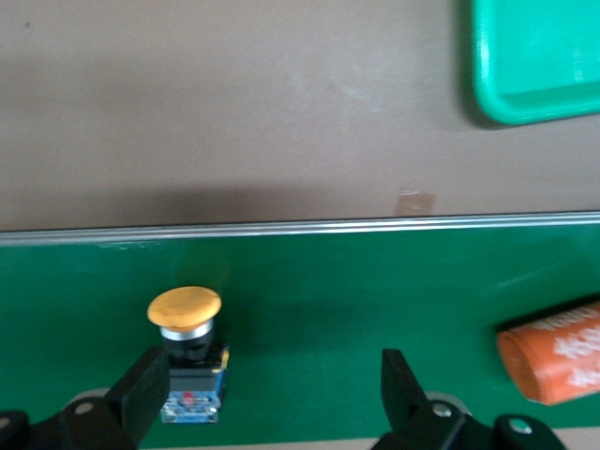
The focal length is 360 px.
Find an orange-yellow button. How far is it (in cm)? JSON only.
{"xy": [182, 308], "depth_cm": 20.3}
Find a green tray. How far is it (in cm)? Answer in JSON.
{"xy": [536, 47], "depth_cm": 25.9}
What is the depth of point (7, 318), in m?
0.22
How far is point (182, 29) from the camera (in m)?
0.25
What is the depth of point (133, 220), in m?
0.28
